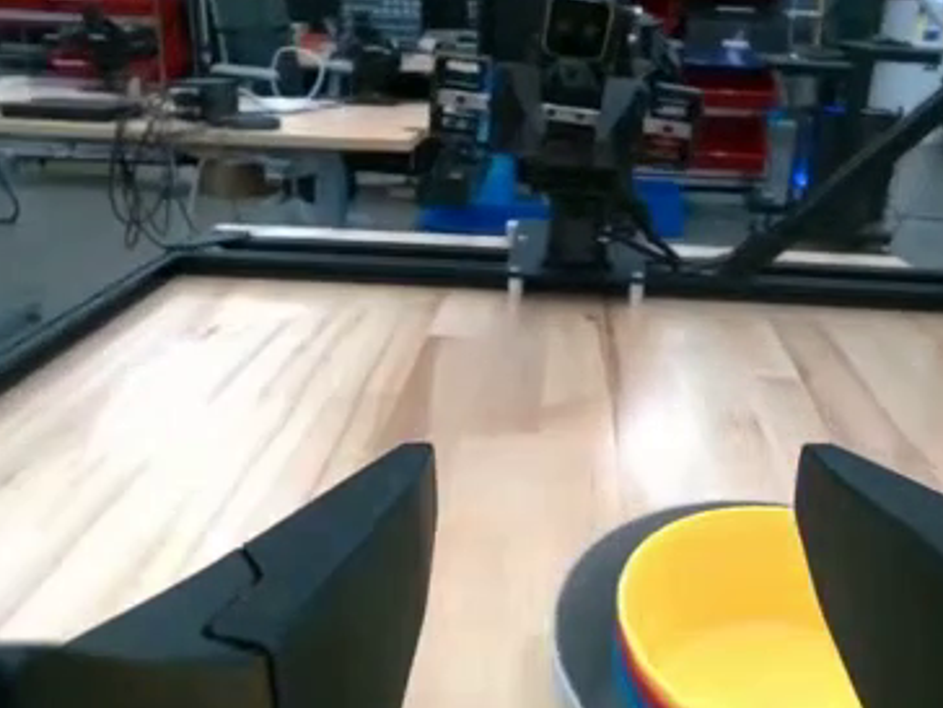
1. What lateral correction lines the TCP up with the yellow bowl located at 731,649?
5.4 cm to the right
2. I'm the arm. In my wrist camera, how far is the yellow bowl located at 731,649 above or below where I'm pointing?
14.4 cm down
3. What advance is still needed to bring the fingertips level with the yellow bowl located at 731,649?
About 14.0 cm
